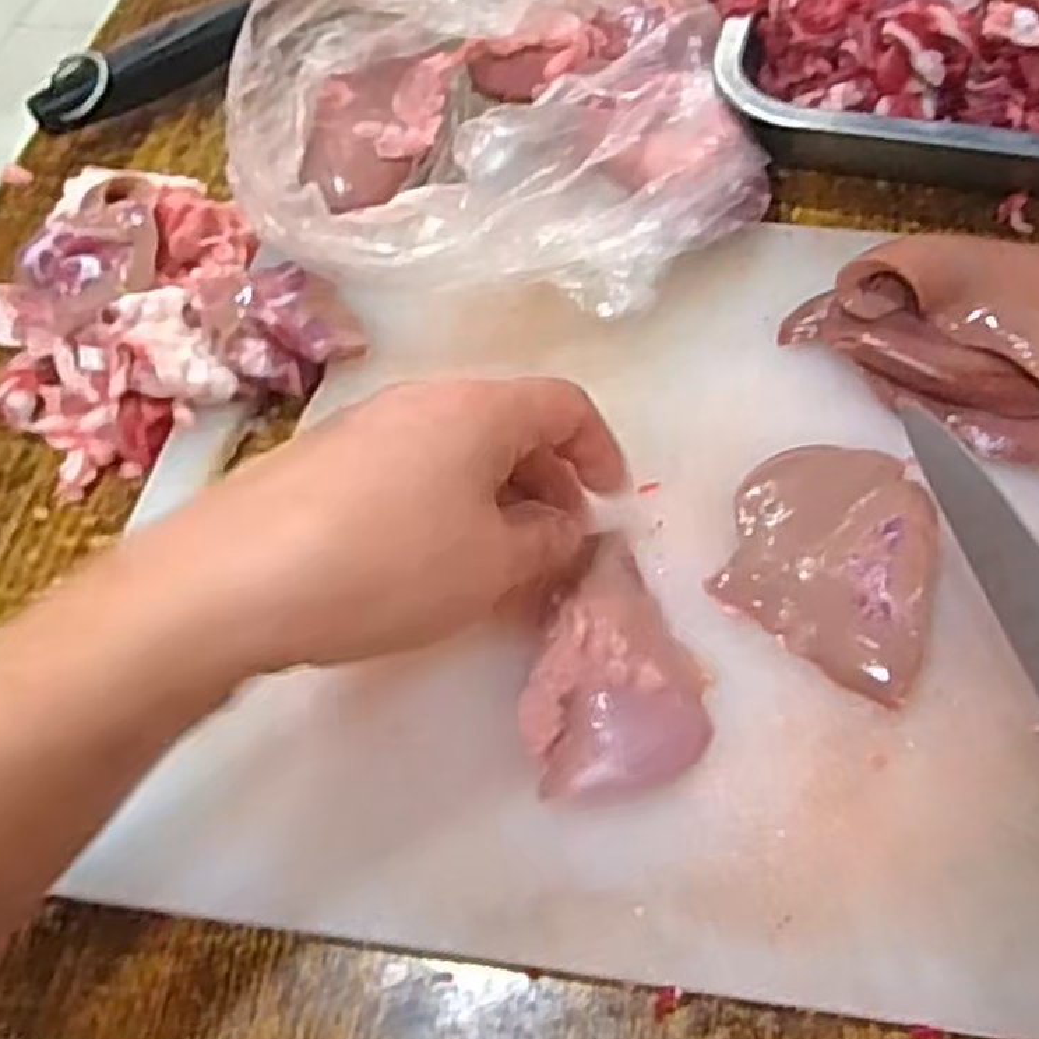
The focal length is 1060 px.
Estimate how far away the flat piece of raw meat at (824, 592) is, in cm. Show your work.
Endpoints: (868, 450), (870, 700)
Physical size ≈ 8.3 cm
Apparent size = √((870 − 868)² + (700 − 450)²) = 250 px
Depth = focal length × physical size ÷ apparent size = 1060 × 8.3 ÷ 250 = 35.2 cm
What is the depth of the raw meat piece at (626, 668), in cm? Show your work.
Endpoints: (614, 534), (614, 794)
Physical size ≈ 8.1 cm
Apparent size = 794 − 534 = 260 px
Depth = focal length × physical size ÷ apparent size = 1060 × 8.1 ÷ 260 = 33.0 cm
